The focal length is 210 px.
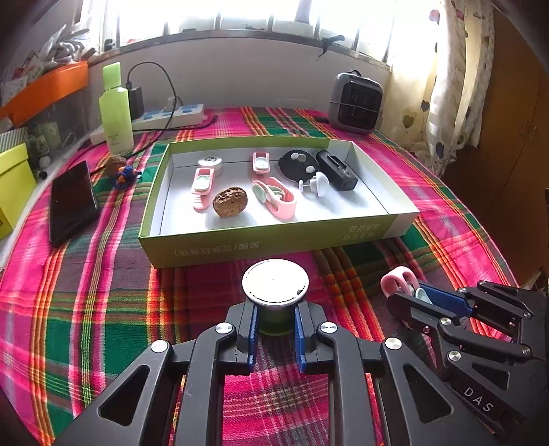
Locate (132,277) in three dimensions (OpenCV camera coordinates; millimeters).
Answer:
(-109, 34, 133)

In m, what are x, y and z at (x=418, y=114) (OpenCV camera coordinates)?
(0.501, -0.414, 0.521)

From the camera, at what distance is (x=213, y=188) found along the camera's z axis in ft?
0.688

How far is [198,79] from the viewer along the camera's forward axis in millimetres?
421

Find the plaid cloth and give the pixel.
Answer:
(85,308)

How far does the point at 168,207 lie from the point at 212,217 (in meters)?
0.048

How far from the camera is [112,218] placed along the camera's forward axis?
17.0 centimetres

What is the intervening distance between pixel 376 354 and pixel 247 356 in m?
0.050

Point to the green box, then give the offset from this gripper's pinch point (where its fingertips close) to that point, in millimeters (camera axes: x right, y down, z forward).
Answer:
(274, 245), offset (0, -26, 20)

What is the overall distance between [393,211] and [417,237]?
0.041 meters

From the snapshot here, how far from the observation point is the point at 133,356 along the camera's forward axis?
3.77 inches

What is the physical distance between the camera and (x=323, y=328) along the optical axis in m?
0.078

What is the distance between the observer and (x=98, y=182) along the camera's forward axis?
0.206 meters

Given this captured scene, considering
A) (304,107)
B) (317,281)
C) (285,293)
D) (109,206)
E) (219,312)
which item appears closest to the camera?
(285,293)

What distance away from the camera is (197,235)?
125 mm

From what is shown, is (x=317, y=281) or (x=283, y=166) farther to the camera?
(x=283, y=166)

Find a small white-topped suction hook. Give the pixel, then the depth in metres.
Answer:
(275,281), 0.105 metres

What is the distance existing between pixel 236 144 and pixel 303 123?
240 mm

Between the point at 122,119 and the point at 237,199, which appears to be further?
the point at 122,119

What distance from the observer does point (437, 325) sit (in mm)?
85
